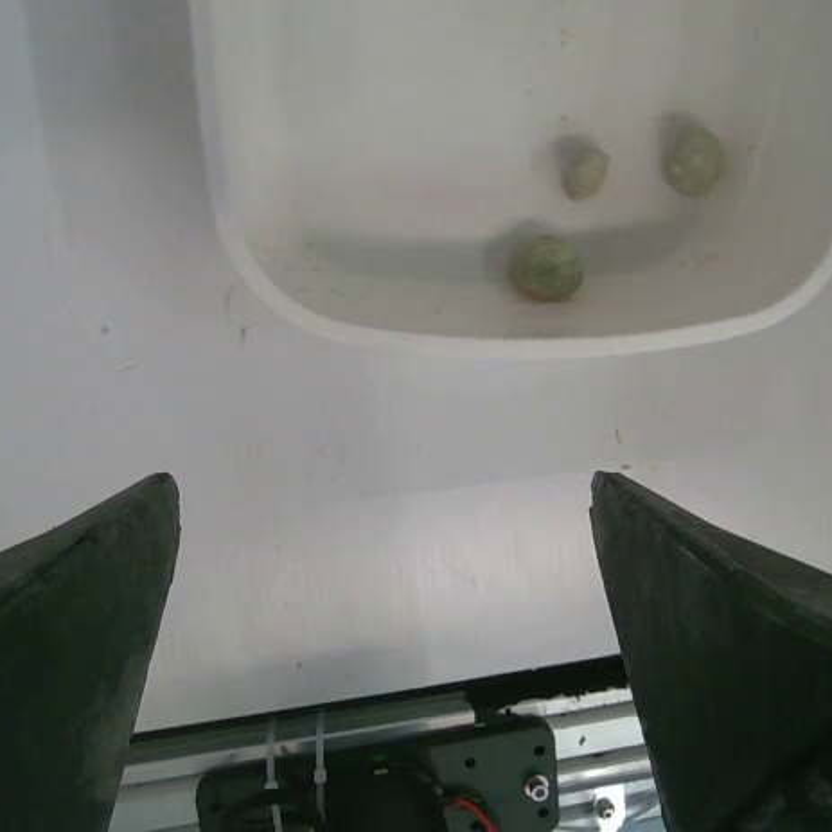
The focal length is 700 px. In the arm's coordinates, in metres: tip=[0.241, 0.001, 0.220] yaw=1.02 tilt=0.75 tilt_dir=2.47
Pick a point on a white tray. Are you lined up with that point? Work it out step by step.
White tray: pixel (390, 114)
Going straight down, the gripper lands at: (341, 385)
Offset right in the image ≈ 0.025 m
Offset up in the image ≈ 0.133 m
Image right, in the arm's axes = (cos(yaw), sin(yaw)) = (cos(1.02), sin(1.02)) = (0.523, 0.852)
Image up, in the arm's axes = (-sin(yaw), cos(yaw)) = (-0.852, 0.523)
Move = offset right × image right + offset up × image up = 0.025 × (0.523, 0.852) + 0.133 × (-0.852, 0.523) = (-0.100, 0.091) m
New position = tip + move = (0.241, 0.001) + (-0.100, 0.091) = (0.141, 0.092) m
Distance to move = √((-0.100)² + 0.091²) = 0.135 m
Lined up (within 0.02 m)? 0.135 ≥ 0.02, so no
